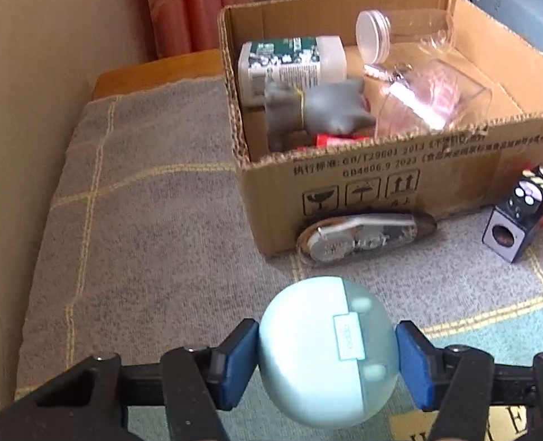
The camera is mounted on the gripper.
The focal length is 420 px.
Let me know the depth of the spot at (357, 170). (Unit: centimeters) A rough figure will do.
21
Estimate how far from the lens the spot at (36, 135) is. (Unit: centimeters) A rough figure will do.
32
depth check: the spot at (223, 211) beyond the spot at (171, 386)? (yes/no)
Yes
